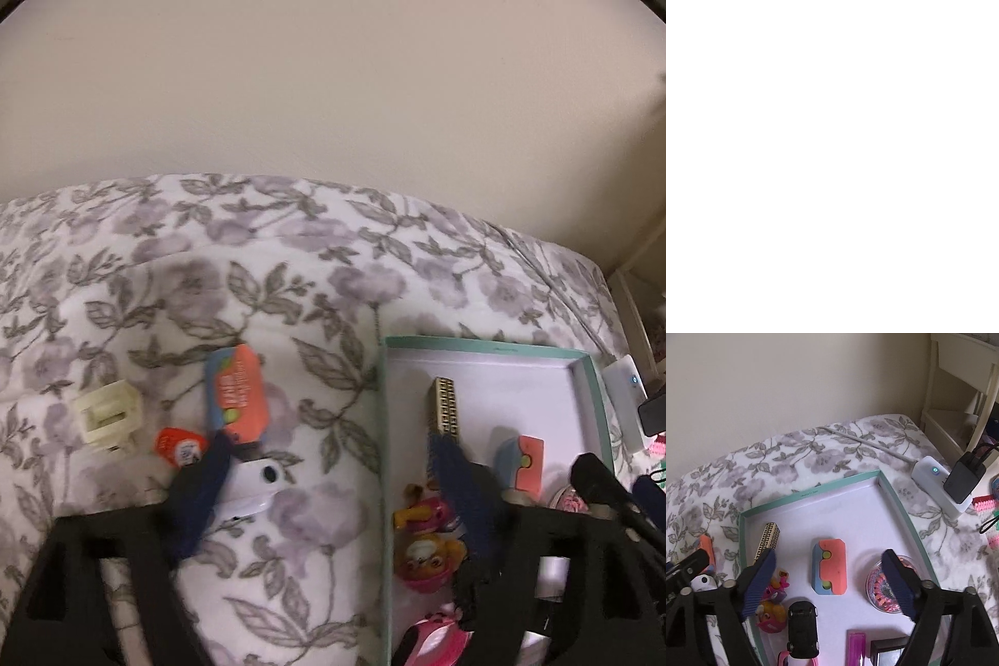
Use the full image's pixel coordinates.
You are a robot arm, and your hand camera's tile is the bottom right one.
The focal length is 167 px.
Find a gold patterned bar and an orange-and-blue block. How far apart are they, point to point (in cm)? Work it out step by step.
Gold patterned bar: at (767, 542), depth ≈ 19.9 cm
Orange-and-blue block: at (829, 566), depth ≈ 18.5 cm
Offset in the image plane ≈ 8.2 cm
Depth offset = 19.9 − 18.5 = 1.4 cm
Straight-line distance = √(offset in the image plane² + depth offset²) = √(8.2² + 1.4²) = 8.3 cm
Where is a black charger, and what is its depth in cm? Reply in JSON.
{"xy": [963, 480], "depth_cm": 16.2}
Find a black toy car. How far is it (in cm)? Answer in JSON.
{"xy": [803, 625], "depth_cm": 14.6}
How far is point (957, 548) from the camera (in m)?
0.185
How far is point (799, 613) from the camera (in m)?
0.160
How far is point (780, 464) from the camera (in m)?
0.316
